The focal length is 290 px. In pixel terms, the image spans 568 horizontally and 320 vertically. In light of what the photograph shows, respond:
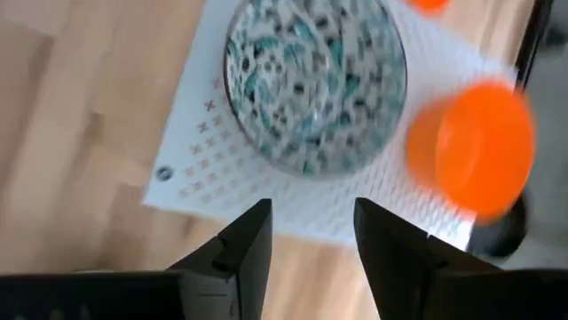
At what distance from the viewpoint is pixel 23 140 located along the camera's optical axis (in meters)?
0.265

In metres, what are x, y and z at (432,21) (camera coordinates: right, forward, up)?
(0.137, 0.268, 0.131)

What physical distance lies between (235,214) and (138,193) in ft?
0.508

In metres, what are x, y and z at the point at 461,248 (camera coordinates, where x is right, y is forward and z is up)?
(0.189, 0.307, -0.094)

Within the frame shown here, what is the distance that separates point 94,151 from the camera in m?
0.287

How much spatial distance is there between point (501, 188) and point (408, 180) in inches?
3.18

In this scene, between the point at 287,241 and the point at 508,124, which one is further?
the point at 287,241

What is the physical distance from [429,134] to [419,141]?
0.013 meters

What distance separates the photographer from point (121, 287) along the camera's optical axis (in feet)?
0.114

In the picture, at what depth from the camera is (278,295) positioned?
37.9 cm

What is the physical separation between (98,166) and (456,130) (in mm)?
361

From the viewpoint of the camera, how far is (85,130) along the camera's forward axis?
28.2 cm

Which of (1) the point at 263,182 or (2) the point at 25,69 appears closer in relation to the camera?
(1) the point at 263,182

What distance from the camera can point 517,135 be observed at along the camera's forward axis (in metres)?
0.260

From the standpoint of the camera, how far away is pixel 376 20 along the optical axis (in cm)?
18.7

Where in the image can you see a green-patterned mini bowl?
(312, 84)

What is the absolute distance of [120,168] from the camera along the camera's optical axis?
0.297m

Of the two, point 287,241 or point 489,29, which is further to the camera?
point 489,29
